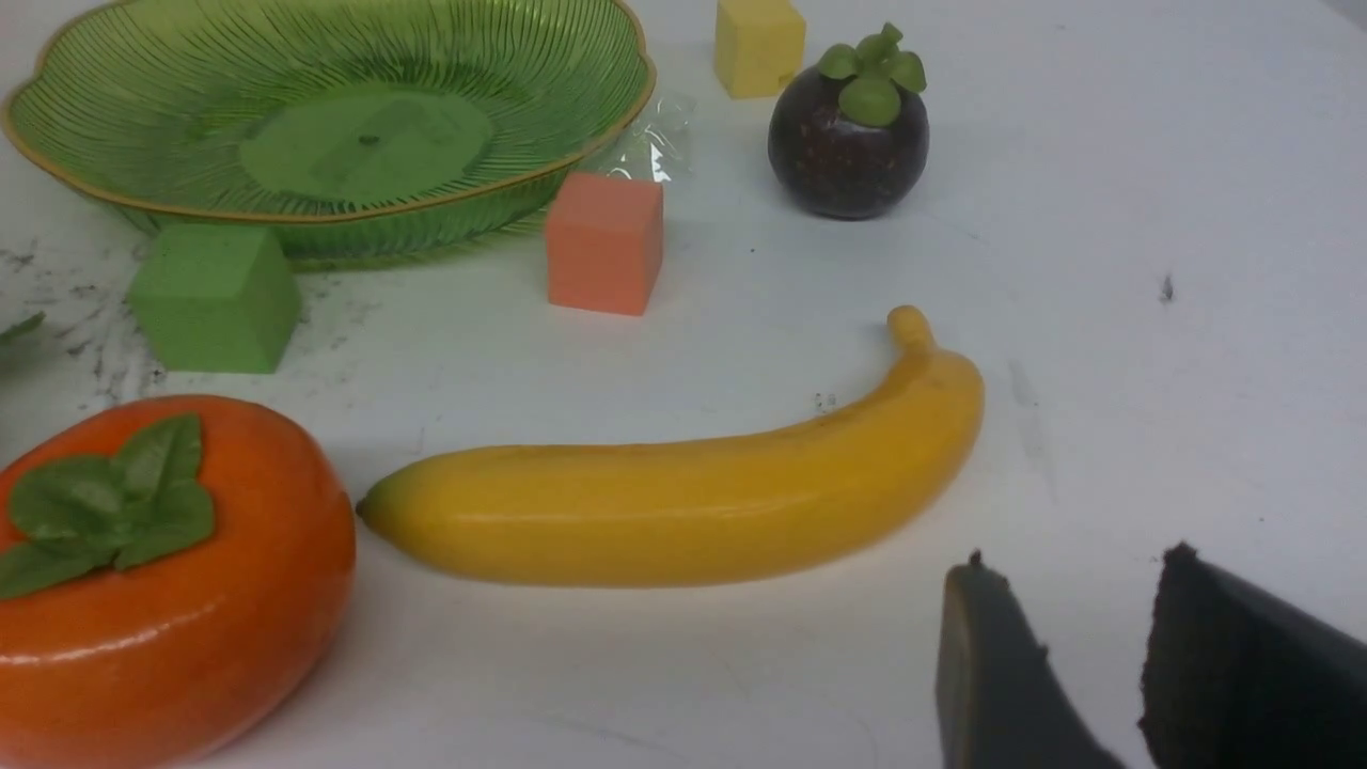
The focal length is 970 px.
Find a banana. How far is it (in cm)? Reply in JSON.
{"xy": [685, 503], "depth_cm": 25.4}
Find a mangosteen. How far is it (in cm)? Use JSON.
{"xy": [847, 140], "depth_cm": 37.3}
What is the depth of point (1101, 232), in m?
0.41
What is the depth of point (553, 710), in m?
0.24
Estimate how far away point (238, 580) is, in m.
0.20
